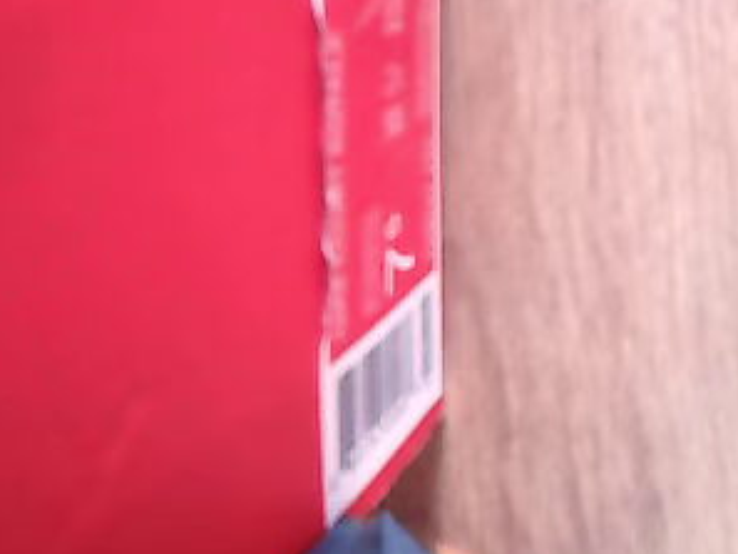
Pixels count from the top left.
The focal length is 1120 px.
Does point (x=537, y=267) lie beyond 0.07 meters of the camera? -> Yes.
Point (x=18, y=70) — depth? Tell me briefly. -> Around 0.08 meters.
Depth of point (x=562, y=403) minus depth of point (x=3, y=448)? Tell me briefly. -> About 0.08 meters further away.
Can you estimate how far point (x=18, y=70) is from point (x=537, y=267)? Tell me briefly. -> Straight line: 0.09 meters.
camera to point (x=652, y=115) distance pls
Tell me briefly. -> 0.14 meters or so.
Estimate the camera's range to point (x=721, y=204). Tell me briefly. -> About 0.14 meters from the camera.
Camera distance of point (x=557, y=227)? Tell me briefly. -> Roughly 0.15 meters.
